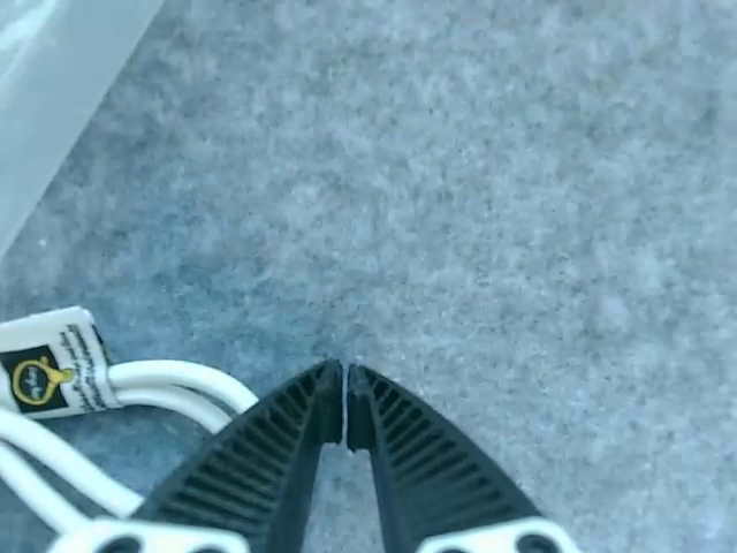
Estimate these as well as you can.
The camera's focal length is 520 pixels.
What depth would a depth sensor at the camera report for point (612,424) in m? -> 0.130
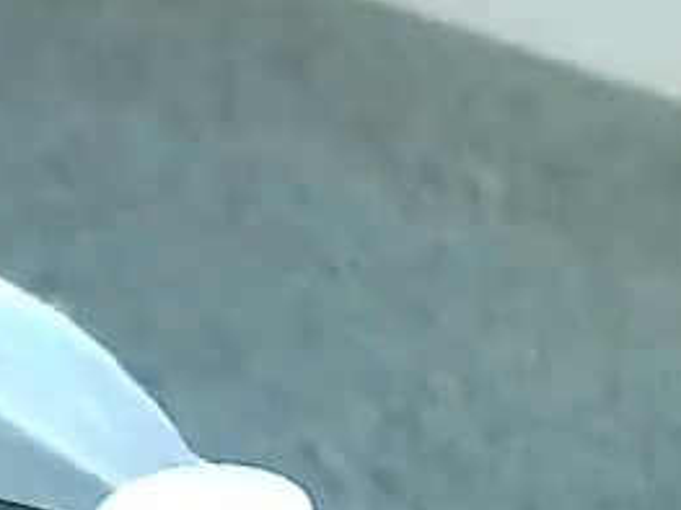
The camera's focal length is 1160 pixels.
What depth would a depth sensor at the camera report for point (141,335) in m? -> 0.358
